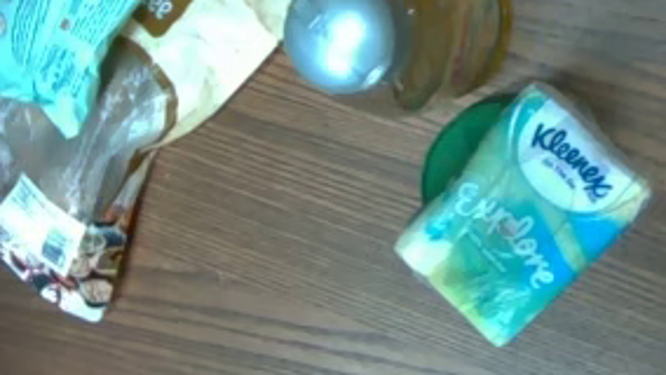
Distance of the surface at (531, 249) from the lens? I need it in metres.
0.241 metres.

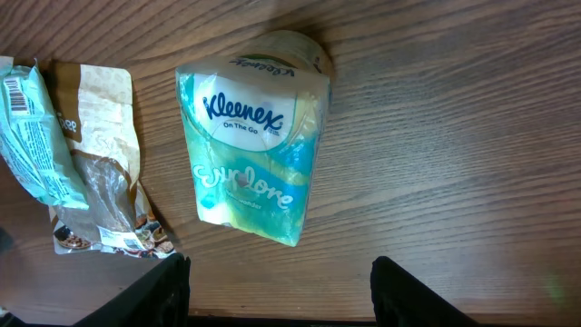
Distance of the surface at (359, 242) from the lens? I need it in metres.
0.285 metres.

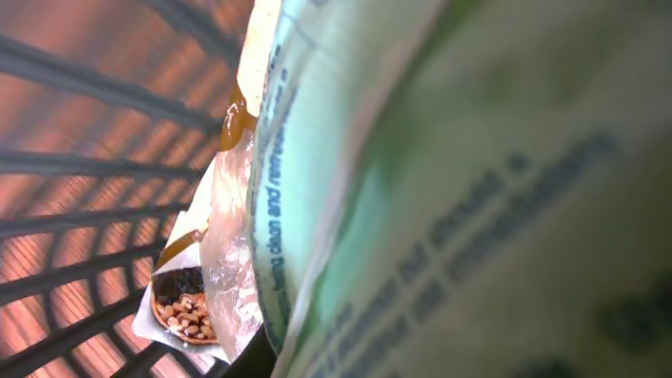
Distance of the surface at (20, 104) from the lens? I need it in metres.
0.099 metres.

